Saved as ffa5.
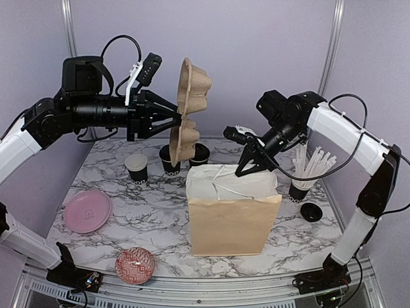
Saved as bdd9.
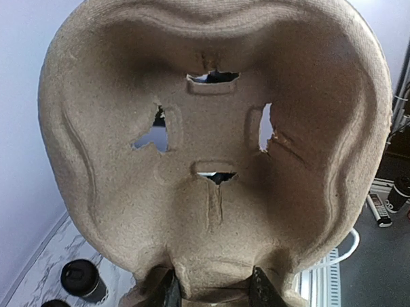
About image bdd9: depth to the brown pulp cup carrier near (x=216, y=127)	0.099 meters
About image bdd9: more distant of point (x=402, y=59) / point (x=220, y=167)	Point (x=402, y=59)
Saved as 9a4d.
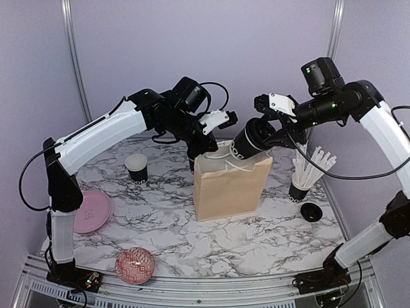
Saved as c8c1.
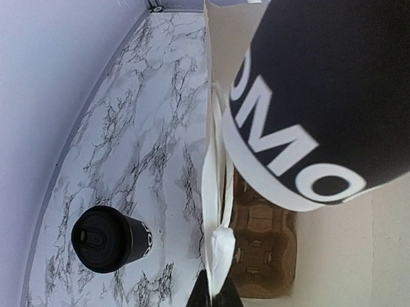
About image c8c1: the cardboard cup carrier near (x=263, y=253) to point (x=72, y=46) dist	0.561 meters
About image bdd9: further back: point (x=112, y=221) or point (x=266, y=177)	Point (x=266, y=177)
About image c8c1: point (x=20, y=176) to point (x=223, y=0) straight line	0.649 meters
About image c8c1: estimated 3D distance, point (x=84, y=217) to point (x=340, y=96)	0.300 meters
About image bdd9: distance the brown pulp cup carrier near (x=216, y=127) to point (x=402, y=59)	0.934 meters
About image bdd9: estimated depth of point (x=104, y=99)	0.068 meters
